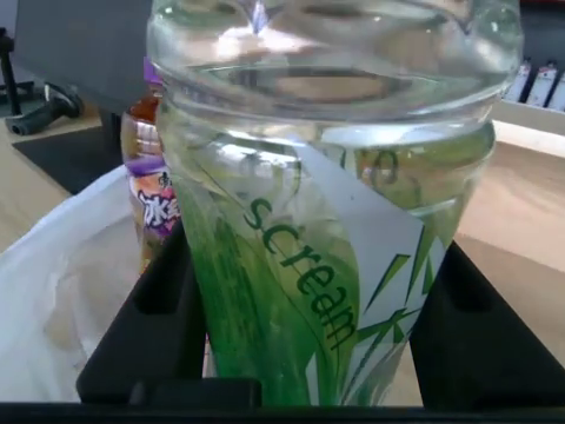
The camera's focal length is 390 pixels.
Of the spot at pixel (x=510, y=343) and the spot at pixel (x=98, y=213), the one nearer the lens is the spot at pixel (x=510, y=343).
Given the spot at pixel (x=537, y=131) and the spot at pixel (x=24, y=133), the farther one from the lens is the spot at pixel (x=24, y=133).
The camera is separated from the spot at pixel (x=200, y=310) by 8.6 cm.
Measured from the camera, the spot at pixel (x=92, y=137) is 65.1 cm away.
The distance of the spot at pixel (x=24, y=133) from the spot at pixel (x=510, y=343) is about 78.6 cm.
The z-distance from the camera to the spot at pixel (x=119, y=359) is 6.8 cm.
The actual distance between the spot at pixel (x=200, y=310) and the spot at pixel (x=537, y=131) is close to 38.4 cm.
